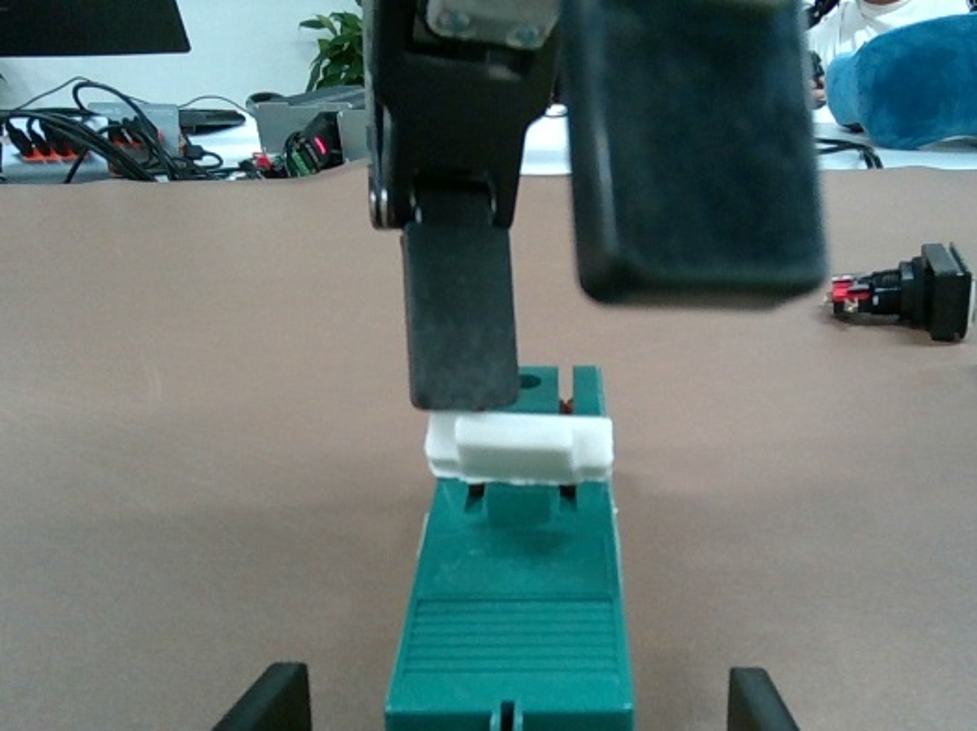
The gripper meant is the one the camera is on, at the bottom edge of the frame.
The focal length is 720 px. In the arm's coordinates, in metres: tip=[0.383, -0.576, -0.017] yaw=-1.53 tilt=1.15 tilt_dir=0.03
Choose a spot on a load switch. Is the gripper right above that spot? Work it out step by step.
Load switch: at (512, 625)
Where the gripper would land: (518, 710)
Error right in the image ≈ 0.001 m
Error up in the image ≈ -0.011 m (measured in the arm's xy plane; from this camera angle, the point appears above the landing spot)
Image right, in the arm's axes = (cos(yaw), sin(yaw)) = (cos(-1.53), sin(-1.53)) = (0.041, -0.999)
Image up, in the arm's axes = (-sin(yaw), cos(yaw)) = (0.999, 0.041)
Move = error right × image right + error up × image up = 0.001 × (0.041, -0.999) + (-0.011) × (0.999, 0.041) = (-0.011, -0.001) m
Goal = tip + move = (0.383, -0.576) + (-0.011, -0.001) = (0.372, -0.577) m
Distance to move = √((-0.011)² + (-0.001)²) = 0.011 m
Lined up (within 0.02 m)? 0.011 < 0.02, so yes
